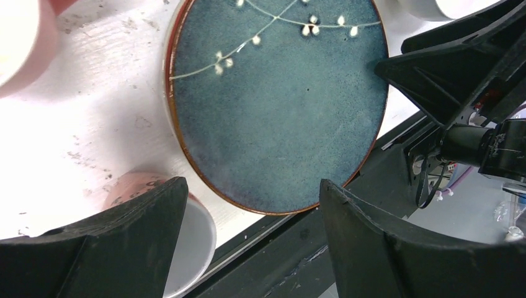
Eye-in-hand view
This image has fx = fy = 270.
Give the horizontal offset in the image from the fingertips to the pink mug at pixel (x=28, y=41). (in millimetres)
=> Approximately 79 mm to the left.
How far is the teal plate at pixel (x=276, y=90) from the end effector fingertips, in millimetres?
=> 106 mm, roughly.
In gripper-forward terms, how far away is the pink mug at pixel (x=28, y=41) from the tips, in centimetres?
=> Close to 0.9 cm.
